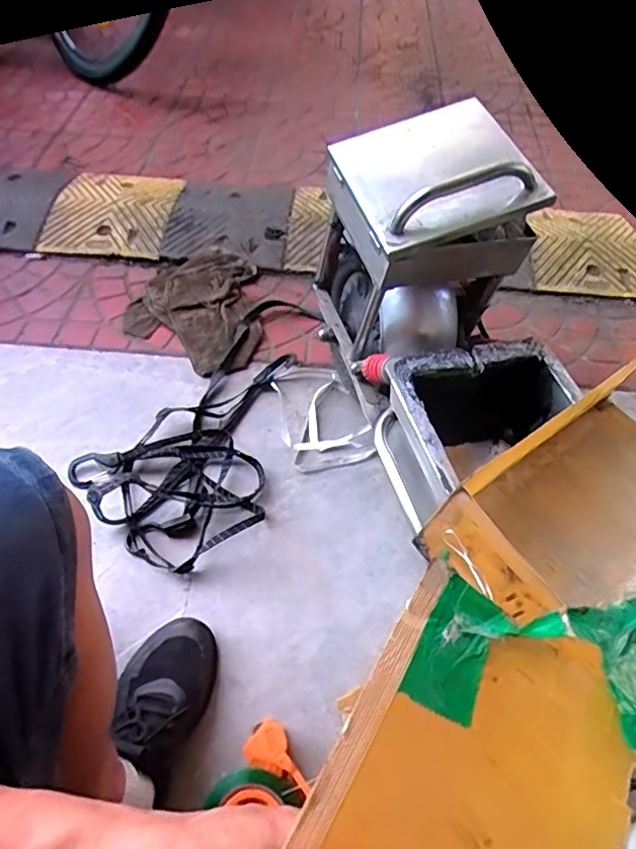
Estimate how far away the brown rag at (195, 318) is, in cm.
103.7
